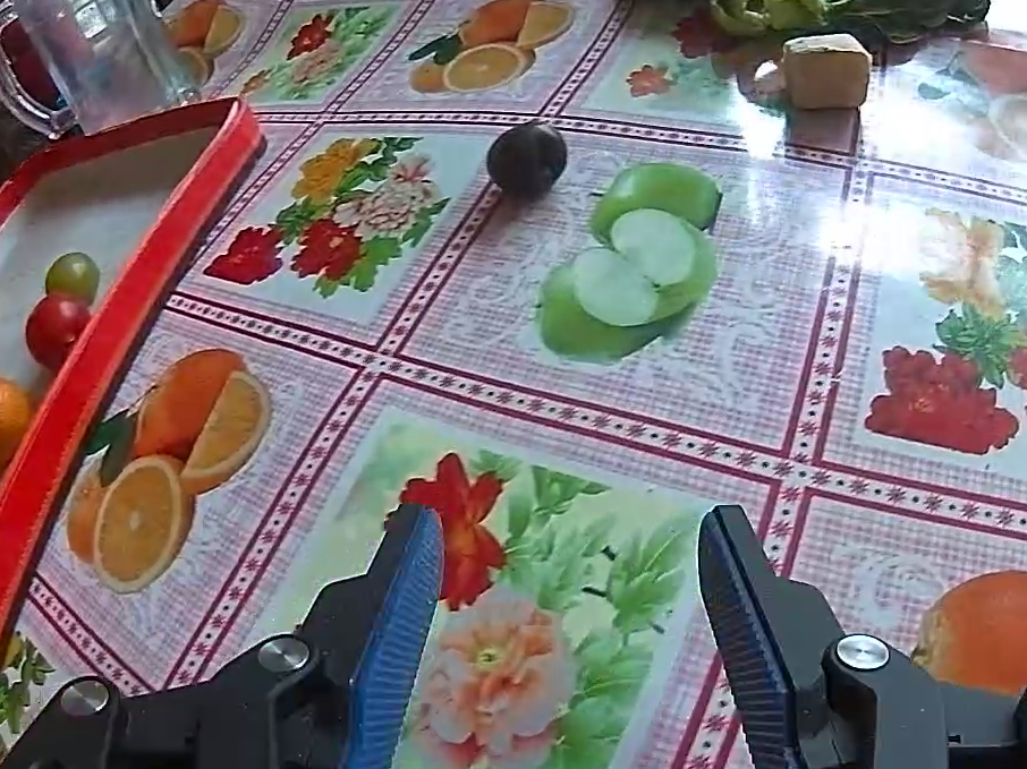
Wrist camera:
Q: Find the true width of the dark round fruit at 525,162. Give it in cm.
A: ~2.8 cm.
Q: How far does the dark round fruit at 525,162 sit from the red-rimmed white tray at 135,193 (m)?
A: ~0.231 m.
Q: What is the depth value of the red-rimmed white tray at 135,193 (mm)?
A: ~313 mm.
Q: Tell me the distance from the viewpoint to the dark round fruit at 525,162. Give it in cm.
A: ~23.0 cm.
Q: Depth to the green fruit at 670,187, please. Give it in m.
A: ~0.233 m.
